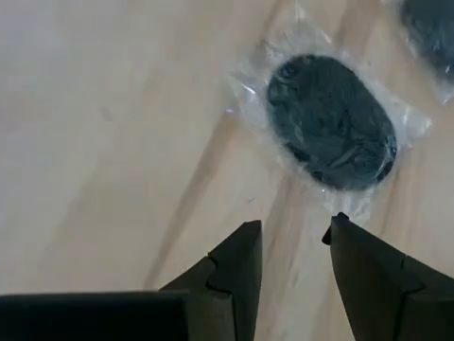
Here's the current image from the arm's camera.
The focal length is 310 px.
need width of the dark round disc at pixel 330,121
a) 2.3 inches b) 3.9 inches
b)
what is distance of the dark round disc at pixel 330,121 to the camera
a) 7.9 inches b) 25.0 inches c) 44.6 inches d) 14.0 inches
a)
